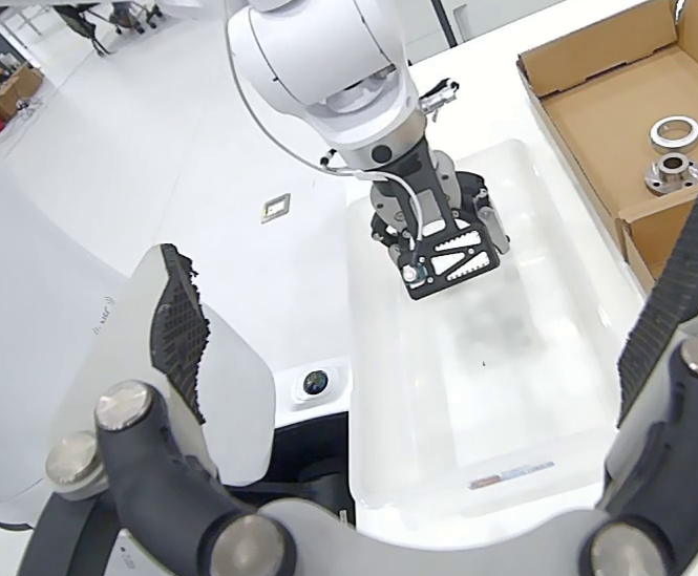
Distance of point [156, 218] from the lens? 2.58 meters
Which of point [5, 107] and point [410, 467] is at the greater distance from the camera? Point [5, 107]
Let me know the depth of point [621, 297]. 0.42 meters
Between point [84, 441] and point [621, 297], what's the distance? 0.43 meters
camera distance: point [209, 221] less than point [153, 145]? Reply YES or NO. YES
Where along the depth axis is point [84, 441], counting from the camera? 0.09 meters
